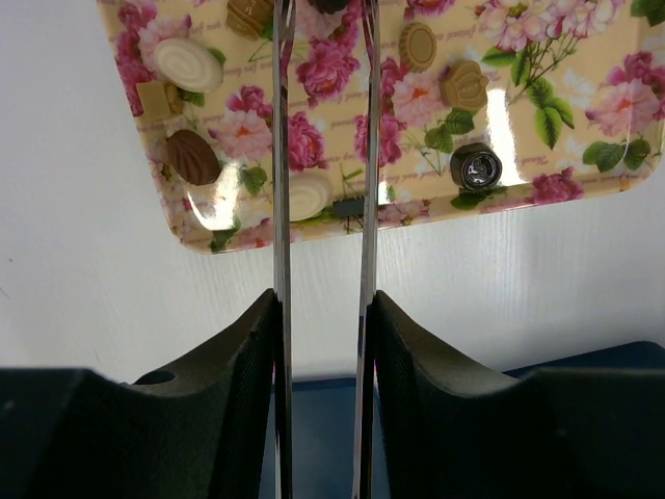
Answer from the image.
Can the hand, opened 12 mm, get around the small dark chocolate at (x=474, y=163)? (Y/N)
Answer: N.
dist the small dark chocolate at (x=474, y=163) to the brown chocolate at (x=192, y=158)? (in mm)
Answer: It's about 164 mm.
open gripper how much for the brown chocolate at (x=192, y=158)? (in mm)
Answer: My estimate is 25 mm.
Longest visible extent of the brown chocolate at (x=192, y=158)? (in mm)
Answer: Maybe 35 mm.
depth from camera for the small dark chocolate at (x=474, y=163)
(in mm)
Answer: Roughly 234 mm.
